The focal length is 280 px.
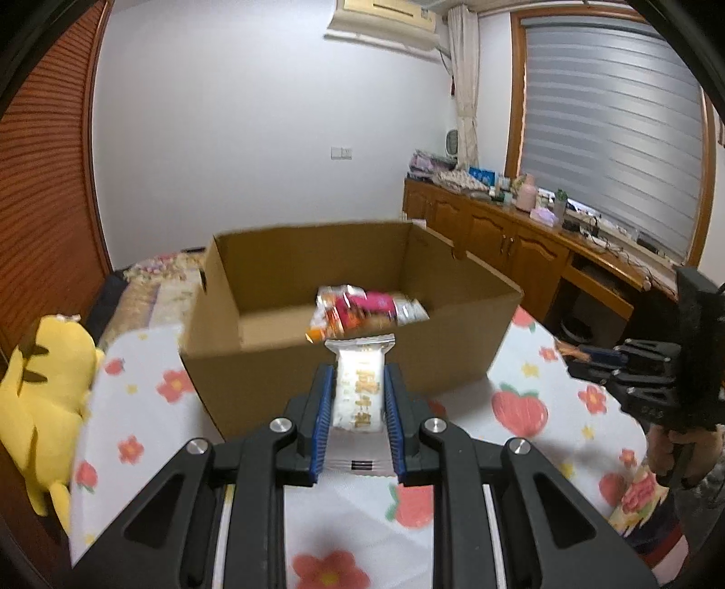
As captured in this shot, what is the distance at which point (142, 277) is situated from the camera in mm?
896

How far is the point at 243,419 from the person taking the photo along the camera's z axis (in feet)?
0.64

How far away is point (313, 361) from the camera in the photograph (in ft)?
0.60

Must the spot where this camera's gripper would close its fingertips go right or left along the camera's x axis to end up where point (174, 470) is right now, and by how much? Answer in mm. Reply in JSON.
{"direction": "left", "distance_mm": 48}

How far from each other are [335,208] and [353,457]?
221.5cm

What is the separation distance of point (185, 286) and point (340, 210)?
150.6 centimetres

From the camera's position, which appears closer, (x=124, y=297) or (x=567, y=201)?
(x=124, y=297)

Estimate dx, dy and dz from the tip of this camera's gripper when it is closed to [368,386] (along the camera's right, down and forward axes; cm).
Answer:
(0.4, 0.0, -2.0)

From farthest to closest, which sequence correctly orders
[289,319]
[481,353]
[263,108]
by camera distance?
[263,108], [289,319], [481,353]

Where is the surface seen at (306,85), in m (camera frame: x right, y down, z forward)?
(-0.389, -1.535, 1.522)

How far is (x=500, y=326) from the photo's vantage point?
0.26 meters

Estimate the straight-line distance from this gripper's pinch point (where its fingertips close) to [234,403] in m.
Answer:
0.11

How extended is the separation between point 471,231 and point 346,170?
1.07 metres

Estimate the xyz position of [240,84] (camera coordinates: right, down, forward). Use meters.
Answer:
(-0.816, -1.473, 1.337)

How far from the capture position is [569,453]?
0.674ft

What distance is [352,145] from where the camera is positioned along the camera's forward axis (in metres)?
1.92

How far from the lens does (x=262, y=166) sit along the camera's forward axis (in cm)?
174.6

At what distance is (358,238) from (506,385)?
290 millimetres

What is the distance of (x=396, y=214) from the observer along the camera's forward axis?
2402mm

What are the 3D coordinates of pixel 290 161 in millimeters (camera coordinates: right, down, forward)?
(-513, -1014, 1807)

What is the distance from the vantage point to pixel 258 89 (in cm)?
141.2

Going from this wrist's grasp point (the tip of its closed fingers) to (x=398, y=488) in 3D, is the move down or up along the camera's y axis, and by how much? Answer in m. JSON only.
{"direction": "down", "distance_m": 0.125}

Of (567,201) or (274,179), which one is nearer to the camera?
(567,201)

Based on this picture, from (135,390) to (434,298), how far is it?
419 millimetres

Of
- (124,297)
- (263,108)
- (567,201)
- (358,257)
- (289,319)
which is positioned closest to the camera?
(289,319)

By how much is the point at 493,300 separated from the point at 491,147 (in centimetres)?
209.6

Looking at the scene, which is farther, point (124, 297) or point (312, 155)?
point (312, 155)
